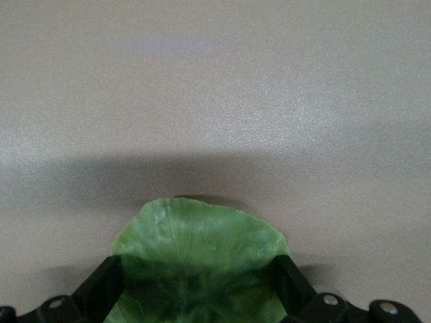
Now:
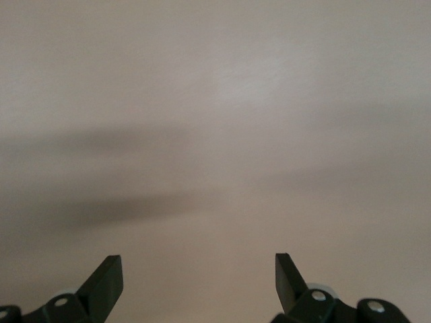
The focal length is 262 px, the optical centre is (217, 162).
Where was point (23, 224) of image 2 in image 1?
out of view
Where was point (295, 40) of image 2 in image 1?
[106, 20]
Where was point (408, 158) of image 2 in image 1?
out of view
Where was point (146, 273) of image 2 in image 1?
out of view
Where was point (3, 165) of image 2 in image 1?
out of view
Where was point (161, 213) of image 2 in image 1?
out of view
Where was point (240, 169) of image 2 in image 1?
out of view
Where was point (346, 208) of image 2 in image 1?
out of view
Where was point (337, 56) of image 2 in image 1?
[224, 50]
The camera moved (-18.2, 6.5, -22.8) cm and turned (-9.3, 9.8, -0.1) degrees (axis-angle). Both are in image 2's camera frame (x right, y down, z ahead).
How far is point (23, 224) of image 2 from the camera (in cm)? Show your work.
In image 1: out of view, so can't triangulate
Depth by eye ≈ 33.7 cm
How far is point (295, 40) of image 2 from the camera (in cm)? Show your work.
In image 1: (106, 20)
Lens distortion: small
Corrected for the turn = (106, 20) rotated by (9.3, -9.8, 0.1) degrees = (31, -60)
Parallax in x = 31 - 295 = -264 px
Pixels from centre = 31 - 217 = -186 px
Depth = (focal length × move right - pixels from centre × move ahead) / parallax = (262 × (-18.2) - (-186) × (-22.8)) / (-264) = (-4768.4 - 4240.8) / (-264) = -9009.2 / (-264) = 34.1 cm
